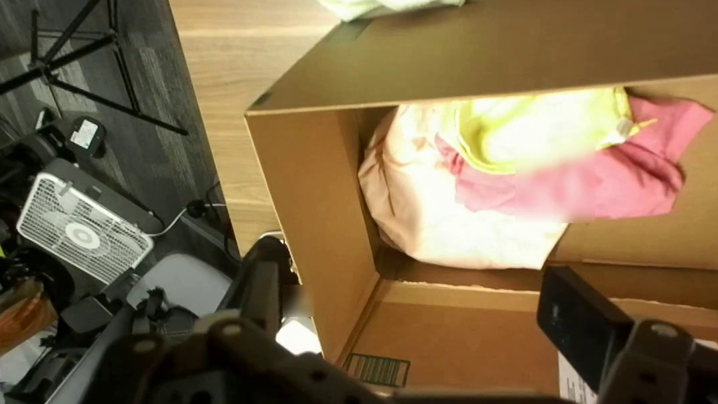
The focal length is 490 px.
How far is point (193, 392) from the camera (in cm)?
11.1
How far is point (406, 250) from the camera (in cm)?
72.7
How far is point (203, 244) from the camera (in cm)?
198.8
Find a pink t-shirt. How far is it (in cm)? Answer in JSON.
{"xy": [623, 183], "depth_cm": 52.8}
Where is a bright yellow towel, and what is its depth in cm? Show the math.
Pixel: (519, 132)
Opposite edges: (445, 140), (634, 124)
Size in pixels = √((634 − 445)² + (140 − 124)²) = 190 px
Actual size ≈ 18.5 cm
Depth = focal length × actual size / size in pixels = 490 × 18.5 / 190 = 47.7 cm
